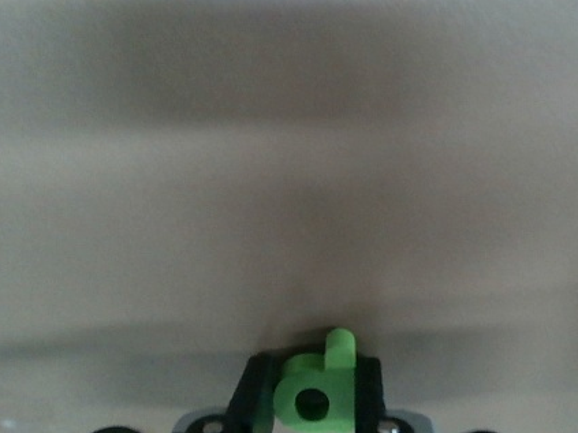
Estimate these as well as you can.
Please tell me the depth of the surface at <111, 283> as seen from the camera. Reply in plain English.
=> Maybe 15.5 centimetres.
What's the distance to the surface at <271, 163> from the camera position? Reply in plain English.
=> Close to 13.8 centimetres.
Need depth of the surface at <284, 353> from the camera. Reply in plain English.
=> 16.0 centimetres, roughly.
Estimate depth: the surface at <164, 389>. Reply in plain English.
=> It's roughly 16.8 centimetres from the lens.
